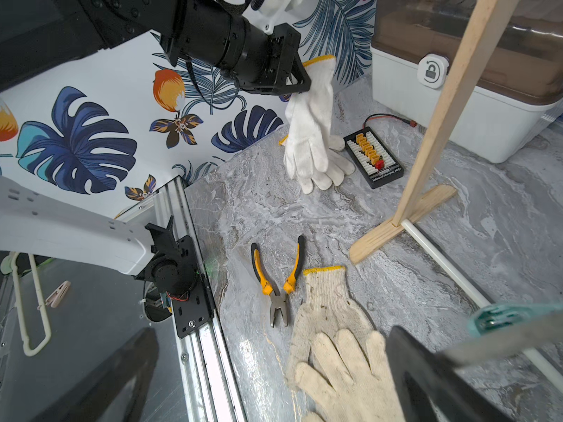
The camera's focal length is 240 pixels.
Query: After rotating the image 180 degrees, would the cream glove at pixel column 357, row 396 be shown higher than the pliers at pixel column 277, row 299?
Result: yes
Query: Which gripper side, left or right, should face the cream glove at pixel column 357, row 396 for a sideways push, as the camera sees it?
Result: right
